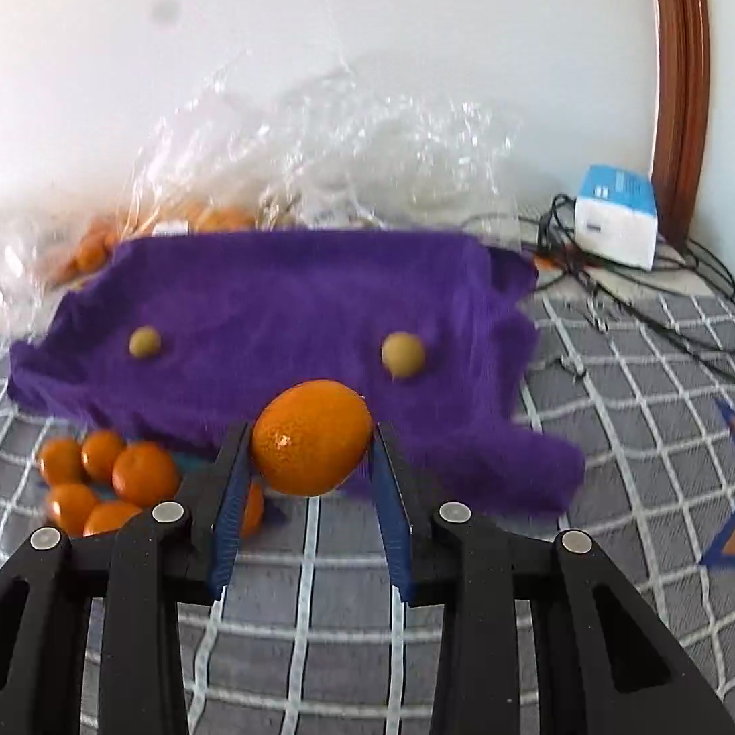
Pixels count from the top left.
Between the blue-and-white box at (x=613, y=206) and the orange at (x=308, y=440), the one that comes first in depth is the orange.
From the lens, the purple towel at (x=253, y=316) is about 32.2 cm away.
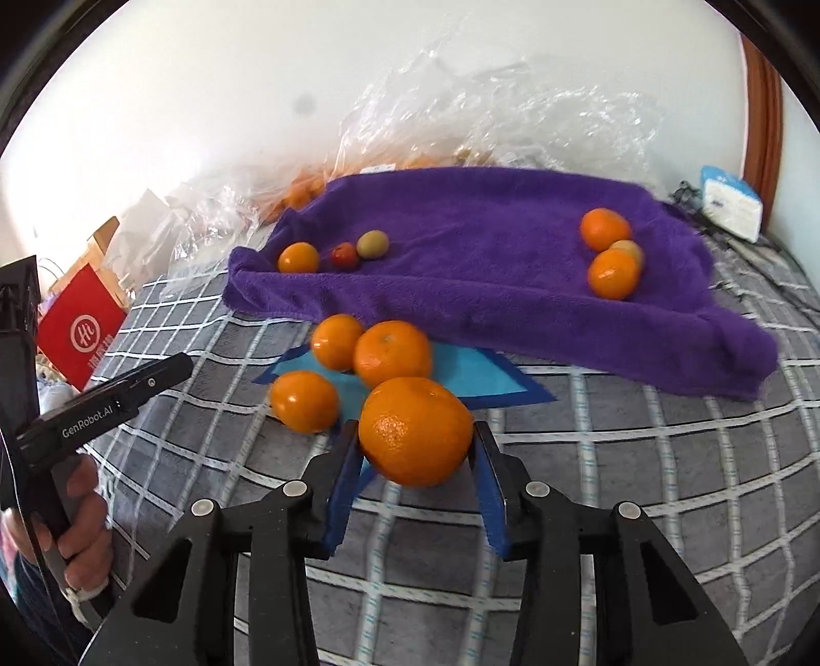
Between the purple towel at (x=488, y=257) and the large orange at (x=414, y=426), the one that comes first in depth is the large orange.
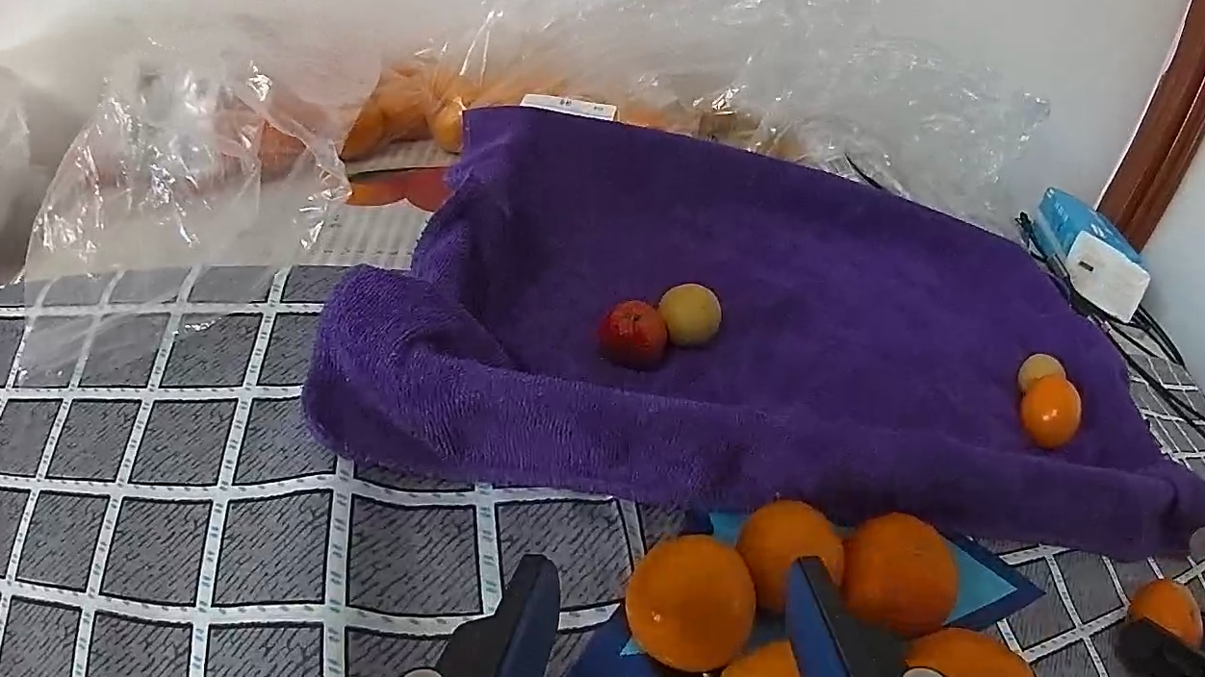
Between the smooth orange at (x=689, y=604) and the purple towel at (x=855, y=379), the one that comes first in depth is the smooth orange.
